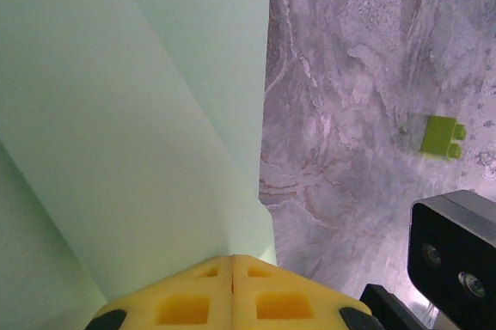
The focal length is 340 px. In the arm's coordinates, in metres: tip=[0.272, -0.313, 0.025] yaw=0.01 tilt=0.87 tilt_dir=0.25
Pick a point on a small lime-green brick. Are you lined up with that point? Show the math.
Small lime-green brick: at (443, 137)
Spot straight below the gripper: (203, 260)
Offset right in the image ~ 0.249 m
Offset up in the image ~ -0.004 m
Image right, in the arm's axes = (cos(yaw), sin(yaw)) = (cos(0.01), sin(0.01)) = (1.000, 0.010)
Image up, in the arm's axes = (-sin(yaw), cos(yaw)) = (-0.010, 1.000)
Move = offset right * image right + offset up * image up = 0.249 * (1.000, 0.010) + (-0.004) * (-0.010, 1.000) = (0.249, -0.002) m
New position = tip + move = (0.272, -0.313) + (0.249, -0.002) = (0.521, -0.315) m
Length of the move = sqrt(0.249**2 + (-0.002)**2) = 0.249 m
Lined up (within 0.02 m)? 0.249 >= 0.02, so no
